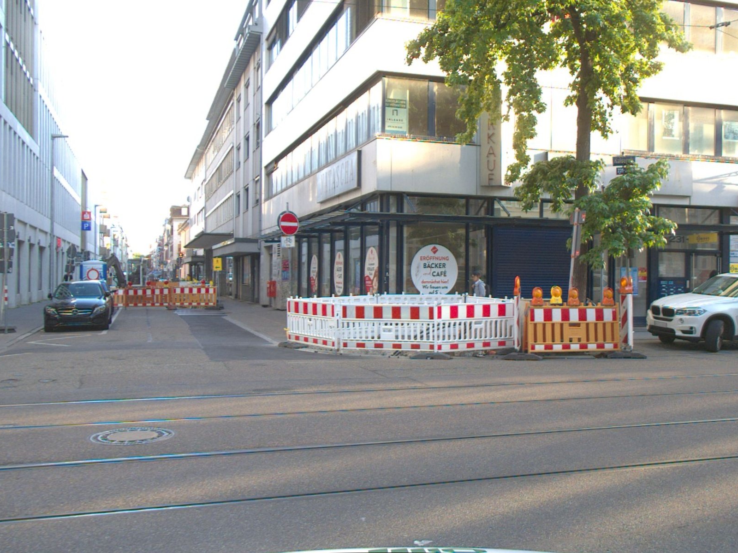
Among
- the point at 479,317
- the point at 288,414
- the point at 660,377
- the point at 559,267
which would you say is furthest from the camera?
the point at 559,267

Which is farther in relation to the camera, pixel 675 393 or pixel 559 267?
pixel 559 267

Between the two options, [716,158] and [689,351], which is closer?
[689,351]

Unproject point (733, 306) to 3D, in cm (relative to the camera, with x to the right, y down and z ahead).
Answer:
(844, 67, 1704)

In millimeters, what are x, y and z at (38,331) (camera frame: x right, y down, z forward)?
(-10032, 1587, 22855)

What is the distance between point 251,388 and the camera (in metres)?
10.5

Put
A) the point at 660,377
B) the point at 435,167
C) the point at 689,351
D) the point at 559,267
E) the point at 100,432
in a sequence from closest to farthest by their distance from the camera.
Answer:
the point at 100,432
the point at 660,377
the point at 689,351
the point at 435,167
the point at 559,267

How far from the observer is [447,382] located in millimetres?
11068

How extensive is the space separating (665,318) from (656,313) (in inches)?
9.5

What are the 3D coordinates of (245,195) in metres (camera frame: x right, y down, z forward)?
(-7.61, -4.74, 46.06)

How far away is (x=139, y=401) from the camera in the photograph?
949 centimetres

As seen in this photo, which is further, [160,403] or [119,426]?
[160,403]

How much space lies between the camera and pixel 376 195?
2070cm

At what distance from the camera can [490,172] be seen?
20.5 metres

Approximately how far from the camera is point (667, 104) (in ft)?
76.2

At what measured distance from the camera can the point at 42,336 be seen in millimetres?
21214

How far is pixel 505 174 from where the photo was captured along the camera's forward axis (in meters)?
16.7

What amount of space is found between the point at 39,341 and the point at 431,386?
1290cm

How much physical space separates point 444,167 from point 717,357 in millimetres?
8494

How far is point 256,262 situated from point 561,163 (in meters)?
26.3

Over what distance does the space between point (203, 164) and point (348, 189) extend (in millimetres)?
61578

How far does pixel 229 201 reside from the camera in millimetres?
54756

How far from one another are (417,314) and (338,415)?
712cm
